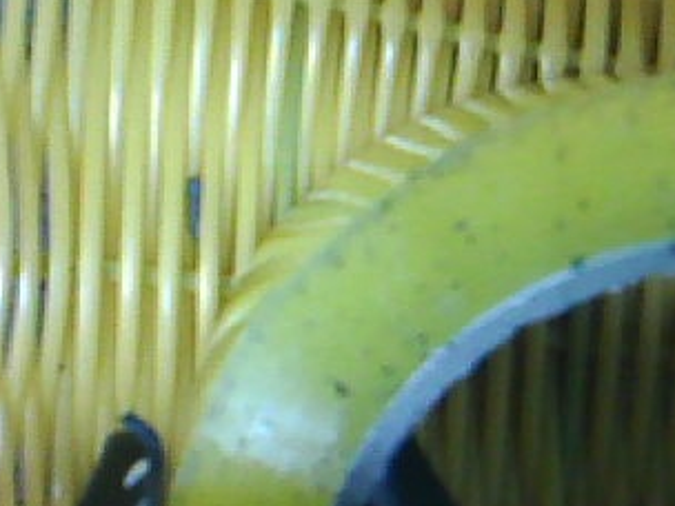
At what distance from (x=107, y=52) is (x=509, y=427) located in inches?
3.11

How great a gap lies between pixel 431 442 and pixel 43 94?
74 mm

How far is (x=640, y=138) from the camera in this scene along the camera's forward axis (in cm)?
8.9

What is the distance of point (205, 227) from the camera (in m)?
0.155

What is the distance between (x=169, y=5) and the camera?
5.98 inches

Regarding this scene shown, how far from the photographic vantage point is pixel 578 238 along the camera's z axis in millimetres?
91

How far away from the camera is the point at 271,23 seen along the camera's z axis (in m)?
0.156

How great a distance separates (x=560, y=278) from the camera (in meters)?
0.092

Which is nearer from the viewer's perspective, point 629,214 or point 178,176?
point 629,214

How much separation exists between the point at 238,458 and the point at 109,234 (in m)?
0.066

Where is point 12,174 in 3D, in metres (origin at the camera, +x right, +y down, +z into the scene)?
(-0.044, -0.011, 0.143)

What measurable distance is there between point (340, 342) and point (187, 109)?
2.78 inches

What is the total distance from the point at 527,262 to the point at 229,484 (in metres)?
0.031

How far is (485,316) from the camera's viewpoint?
0.093m

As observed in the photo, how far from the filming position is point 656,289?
6.37 inches

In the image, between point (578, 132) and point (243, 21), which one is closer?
point (578, 132)

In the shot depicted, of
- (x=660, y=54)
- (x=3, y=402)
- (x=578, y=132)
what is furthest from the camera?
(x=660, y=54)

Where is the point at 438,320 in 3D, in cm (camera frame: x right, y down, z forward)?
(0.8, 0.6, 9.3)

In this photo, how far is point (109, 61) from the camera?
15.0cm

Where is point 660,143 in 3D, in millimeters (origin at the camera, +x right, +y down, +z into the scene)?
(25, -9, 90)

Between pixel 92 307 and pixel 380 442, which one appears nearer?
pixel 380 442

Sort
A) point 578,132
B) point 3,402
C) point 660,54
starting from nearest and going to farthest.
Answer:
point 578,132
point 3,402
point 660,54
